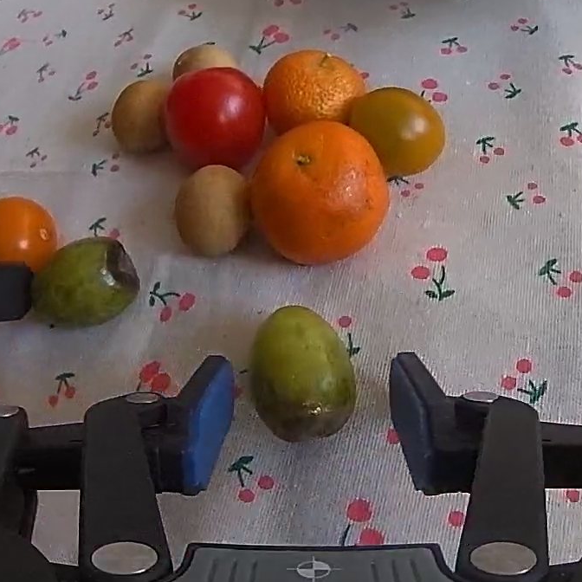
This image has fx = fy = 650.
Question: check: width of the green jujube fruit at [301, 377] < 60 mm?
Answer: Yep

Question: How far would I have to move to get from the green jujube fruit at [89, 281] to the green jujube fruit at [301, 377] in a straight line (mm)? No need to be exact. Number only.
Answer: 75

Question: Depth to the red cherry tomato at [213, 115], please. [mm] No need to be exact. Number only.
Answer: 216

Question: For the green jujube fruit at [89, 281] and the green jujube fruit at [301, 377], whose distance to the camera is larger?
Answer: green jujube fruit at [89, 281]

